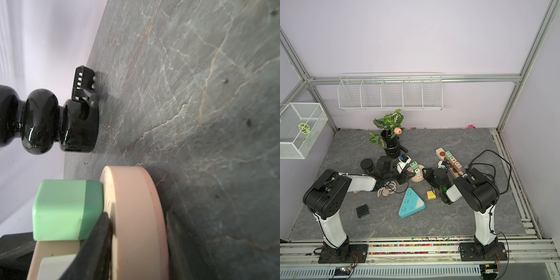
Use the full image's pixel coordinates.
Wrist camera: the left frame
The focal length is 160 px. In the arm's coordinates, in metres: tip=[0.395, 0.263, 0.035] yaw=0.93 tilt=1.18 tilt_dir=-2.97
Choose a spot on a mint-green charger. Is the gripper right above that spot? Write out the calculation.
Mint-green charger: at (66, 210)
Going straight down, the gripper lands at: (173, 217)
Offset right in the image ≈ -0.024 m
Offset up in the image ≈ 0.006 m
Image right, in the arm's axes = (cos(yaw), sin(yaw)) = (cos(0.93), sin(0.93)) = (0.598, 0.802)
Image up, in the arm's axes = (-sin(yaw), cos(yaw)) = (-0.802, 0.598)
Move = offset right · image right + offset up · image up = -0.024 · (0.598, 0.802) + 0.006 · (-0.802, 0.598) = (-0.019, -0.016) m
Target = tip + move = (0.395, 0.263) + (-0.019, -0.016) = (0.376, 0.247) m
Distance to move = √((-0.019)² + (-0.016)²) = 0.025 m
Lined up (within 0.02 m)? 0.025 ≥ 0.02, so no
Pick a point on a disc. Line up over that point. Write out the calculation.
Disc: at (136, 215)
Going straight down, the gripper lands at: (173, 217)
Offset right in the image ≈ 0.016 m, ignoring height (the point only appears left of the landing spot because of the viewpoint)
Offset up in the image ≈ 0.008 m
Image right, in the arm's axes = (cos(yaw), sin(yaw)) = (cos(0.93), sin(0.93)) = (0.598, 0.802)
Image up, in the arm's axes = (-sin(yaw), cos(yaw)) = (-0.802, 0.598)
Move = offset right · image right + offset up · image up = 0.016 · (0.598, 0.802) + 0.008 · (-0.802, 0.598) = (0.003, 0.018) m
Target = tip + move = (0.395, 0.263) + (0.003, 0.018) = (0.398, 0.281) m
Distance to move = √(0.003² + 0.018²) = 0.018 m
Already lined up (within 0.02 m)? 0.018 < 0.02, so yes
